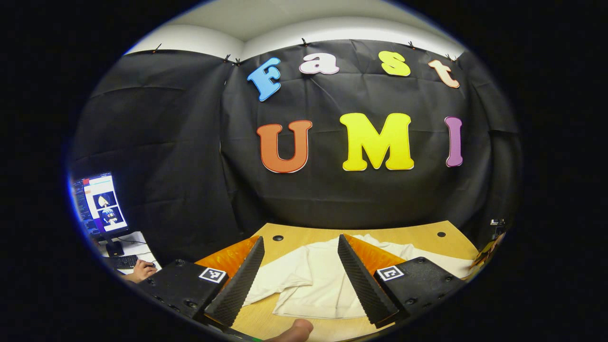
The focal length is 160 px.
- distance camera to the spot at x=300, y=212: 28.9 inches
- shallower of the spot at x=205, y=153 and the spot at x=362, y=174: The spot at x=362, y=174
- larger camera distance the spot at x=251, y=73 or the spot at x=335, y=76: The spot at x=251, y=73
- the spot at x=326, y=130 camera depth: 25.4 inches
